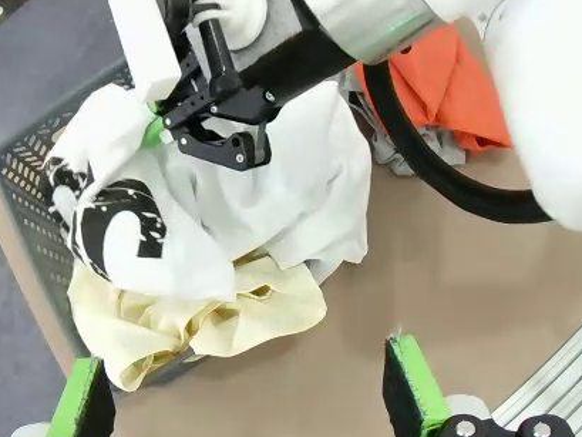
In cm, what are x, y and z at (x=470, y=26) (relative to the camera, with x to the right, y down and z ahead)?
(25.5, -26.2, 65.5)

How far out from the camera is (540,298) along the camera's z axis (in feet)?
1.77

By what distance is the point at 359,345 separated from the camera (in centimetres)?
53.7

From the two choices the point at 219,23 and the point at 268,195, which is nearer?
the point at 219,23

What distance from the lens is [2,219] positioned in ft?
2.00

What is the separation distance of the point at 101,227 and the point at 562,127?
11.24 inches

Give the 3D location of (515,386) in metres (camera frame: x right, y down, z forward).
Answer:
(0.251, 0.183, 0.512)

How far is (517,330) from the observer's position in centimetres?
53.0

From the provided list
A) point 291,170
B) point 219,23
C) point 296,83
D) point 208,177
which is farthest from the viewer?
point 291,170

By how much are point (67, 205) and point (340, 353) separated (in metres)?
0.32

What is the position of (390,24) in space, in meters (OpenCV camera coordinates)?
(0.049, -0.091, 0.230)

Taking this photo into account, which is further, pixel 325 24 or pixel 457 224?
pixel 457 224

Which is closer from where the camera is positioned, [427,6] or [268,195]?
[427,6]

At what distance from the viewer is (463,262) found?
0.56 m

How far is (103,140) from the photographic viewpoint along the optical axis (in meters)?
0.34

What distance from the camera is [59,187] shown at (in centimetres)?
37.1

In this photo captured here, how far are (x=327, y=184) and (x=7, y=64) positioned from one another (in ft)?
6.06

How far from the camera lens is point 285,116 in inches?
17.75

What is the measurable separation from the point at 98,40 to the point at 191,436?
1.66 metres

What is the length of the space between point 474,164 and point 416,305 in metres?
0.18

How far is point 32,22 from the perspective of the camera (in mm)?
1832

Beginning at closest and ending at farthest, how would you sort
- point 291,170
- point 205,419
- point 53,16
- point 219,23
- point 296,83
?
point 219,23 → point 296,83 → point 291,170 → point 205,419 → point 53,16

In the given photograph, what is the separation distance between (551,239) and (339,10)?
17.99 inches
